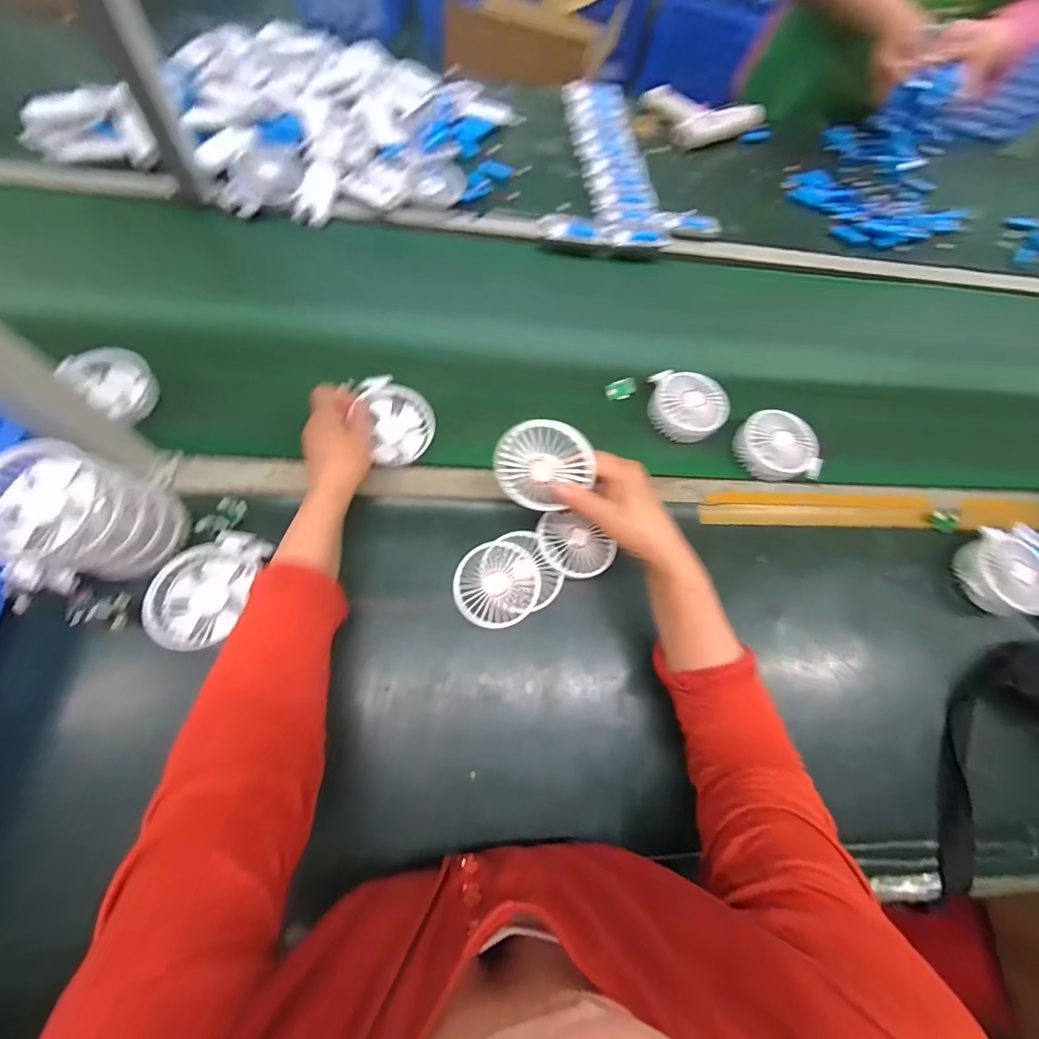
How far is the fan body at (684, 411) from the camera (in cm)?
58.9
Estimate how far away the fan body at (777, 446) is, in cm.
58.0
